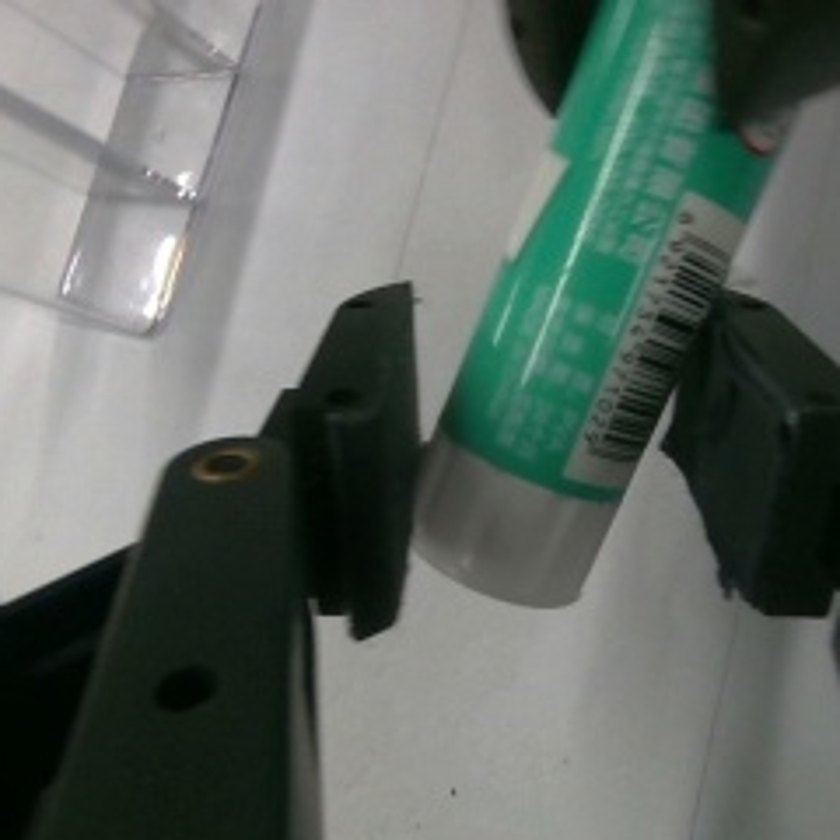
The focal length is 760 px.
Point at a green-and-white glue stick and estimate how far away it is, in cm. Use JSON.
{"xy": [649, 183], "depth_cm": 7.5}
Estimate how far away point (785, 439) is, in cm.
6.5
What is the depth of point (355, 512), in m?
0.069
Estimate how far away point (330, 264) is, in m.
0.192
